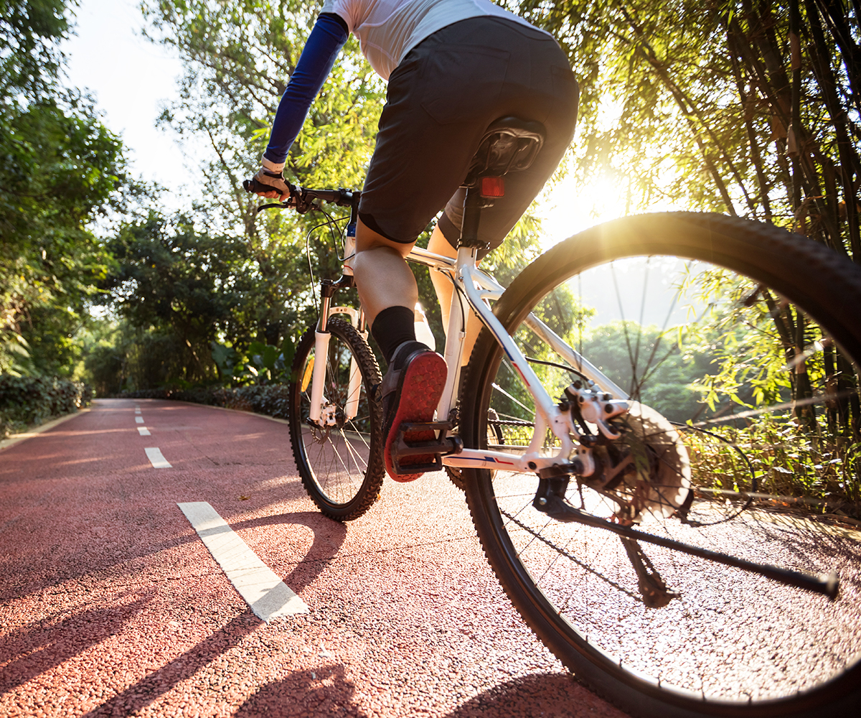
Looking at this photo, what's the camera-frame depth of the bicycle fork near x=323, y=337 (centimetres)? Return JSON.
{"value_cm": 196.8}
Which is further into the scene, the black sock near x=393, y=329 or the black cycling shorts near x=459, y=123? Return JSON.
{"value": "black sock"}
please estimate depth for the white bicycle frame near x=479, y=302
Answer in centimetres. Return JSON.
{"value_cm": 125.4}
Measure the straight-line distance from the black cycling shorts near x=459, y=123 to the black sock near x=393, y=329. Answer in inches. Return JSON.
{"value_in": 17.3}
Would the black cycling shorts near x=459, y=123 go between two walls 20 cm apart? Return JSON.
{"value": false}
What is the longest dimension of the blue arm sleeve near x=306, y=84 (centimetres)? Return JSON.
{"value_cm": 34.5}
